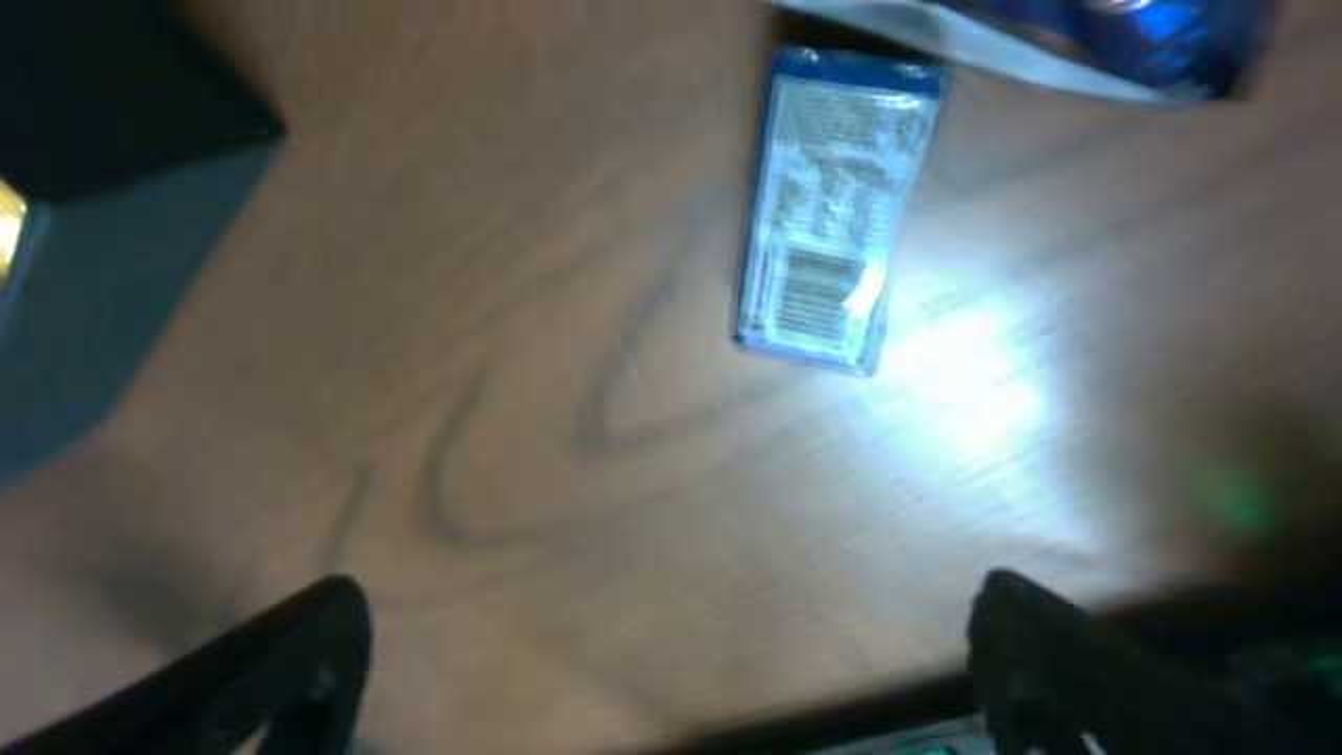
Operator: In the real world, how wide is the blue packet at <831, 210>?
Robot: 3 cm
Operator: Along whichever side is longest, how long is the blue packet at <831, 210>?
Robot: 7 cm
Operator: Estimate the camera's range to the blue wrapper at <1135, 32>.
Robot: 13 cm
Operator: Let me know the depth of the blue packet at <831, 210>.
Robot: 16 cm
